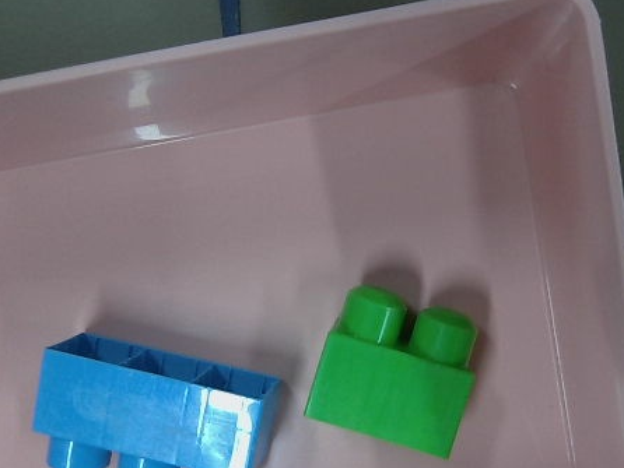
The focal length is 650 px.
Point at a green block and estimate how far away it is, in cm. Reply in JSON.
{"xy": [384, 386], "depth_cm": 27.0}
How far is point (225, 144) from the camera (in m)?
0.297
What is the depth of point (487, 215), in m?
0.296
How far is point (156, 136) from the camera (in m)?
0.288
